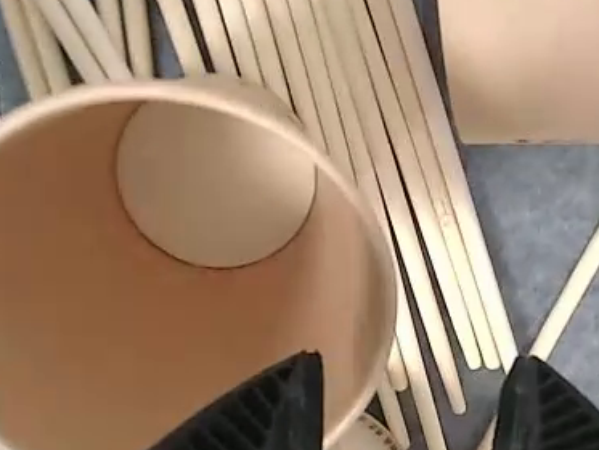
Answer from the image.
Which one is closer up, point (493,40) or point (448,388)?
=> point (493,40)
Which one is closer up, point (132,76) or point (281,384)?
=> point (281,384)
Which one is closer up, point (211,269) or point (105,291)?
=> point (105,291)
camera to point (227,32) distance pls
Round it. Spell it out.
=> eight inches
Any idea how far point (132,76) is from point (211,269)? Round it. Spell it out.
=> two inches
